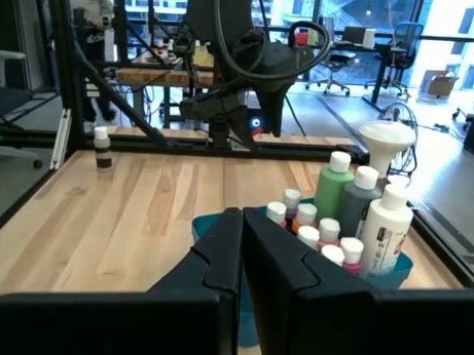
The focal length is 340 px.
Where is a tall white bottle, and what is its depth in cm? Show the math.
Pixel: (390, 215)
Opposite edges: (369, 276), (399, 186)
Span in pixels = √((399 - 369)² + (276 - 186)²) = 95 px
Actual span ≈ 11.6 cm
Depth = focal length × actual span / span in pixels = 340 × 11.6 / 95 = 41.5 cm
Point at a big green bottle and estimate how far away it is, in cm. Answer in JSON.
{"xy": [335, 176], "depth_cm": 47.7}
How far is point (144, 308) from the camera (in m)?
0.034
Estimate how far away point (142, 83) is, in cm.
174.5
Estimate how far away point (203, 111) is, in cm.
38.7
